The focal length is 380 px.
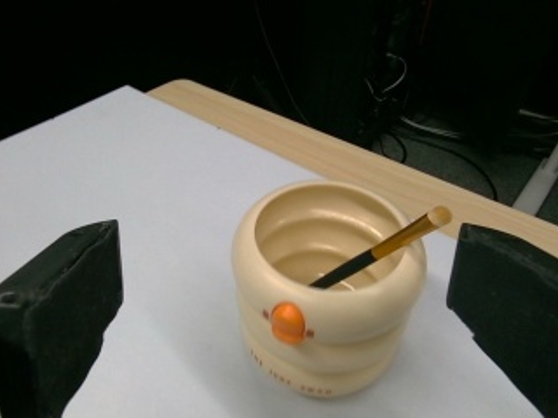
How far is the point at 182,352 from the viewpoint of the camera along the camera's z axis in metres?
0.255

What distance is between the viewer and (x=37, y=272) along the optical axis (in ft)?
0.204

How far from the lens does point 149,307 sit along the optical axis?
0.922 ft

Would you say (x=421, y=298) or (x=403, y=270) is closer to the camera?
(x=403, y=270)

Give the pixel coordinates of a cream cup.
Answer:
[332, 291]

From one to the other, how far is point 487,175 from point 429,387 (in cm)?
152.4

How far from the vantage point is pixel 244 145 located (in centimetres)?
43.8

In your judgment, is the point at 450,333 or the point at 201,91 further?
the point at 201,91

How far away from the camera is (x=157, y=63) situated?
3.582 ft

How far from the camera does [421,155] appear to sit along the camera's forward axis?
166.5cm

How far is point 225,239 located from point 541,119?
185.5 centimetres

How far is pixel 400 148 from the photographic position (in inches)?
67.02

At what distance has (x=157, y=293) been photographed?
29.1 centimetres

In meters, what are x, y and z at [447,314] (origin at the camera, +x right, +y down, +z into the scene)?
(0.118, 0.074, 0.277)

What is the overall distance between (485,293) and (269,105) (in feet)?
4.827

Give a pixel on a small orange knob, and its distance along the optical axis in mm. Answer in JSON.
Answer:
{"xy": [290, 321], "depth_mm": 173}

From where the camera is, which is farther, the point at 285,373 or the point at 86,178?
the point at 86,178

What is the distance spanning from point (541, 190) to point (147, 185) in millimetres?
1447

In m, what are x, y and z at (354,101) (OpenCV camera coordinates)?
(0.274, -0.393, 1.414)
